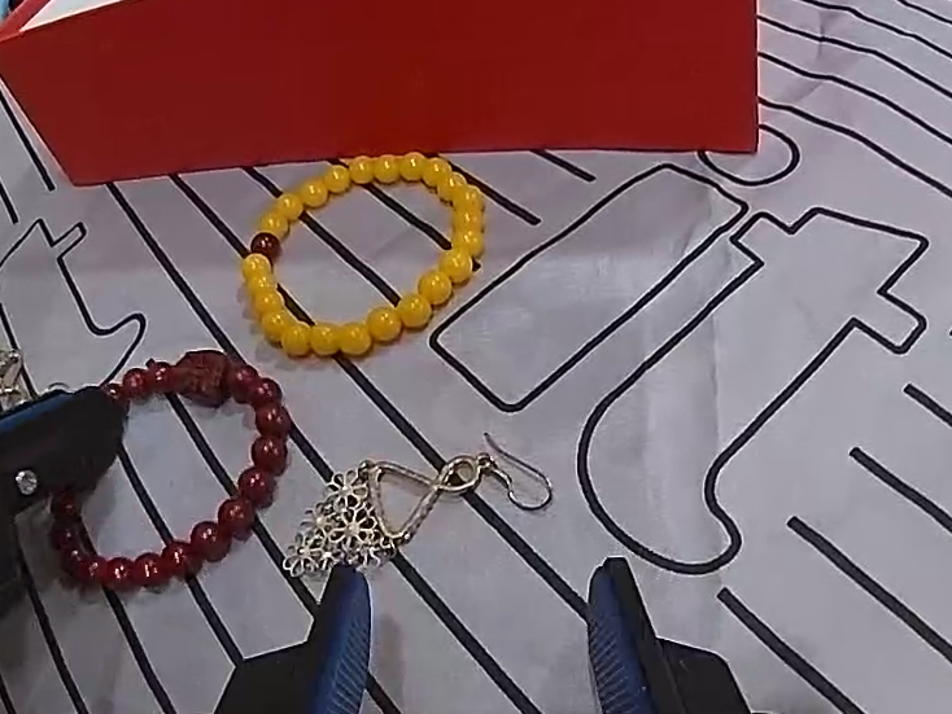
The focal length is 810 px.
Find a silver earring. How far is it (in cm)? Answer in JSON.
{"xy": [345, 529], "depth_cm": 15.7}
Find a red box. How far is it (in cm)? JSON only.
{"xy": [497, 31], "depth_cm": 17.5}
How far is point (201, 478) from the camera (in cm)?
17.3
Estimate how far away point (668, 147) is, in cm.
19.4
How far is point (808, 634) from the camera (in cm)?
12.4
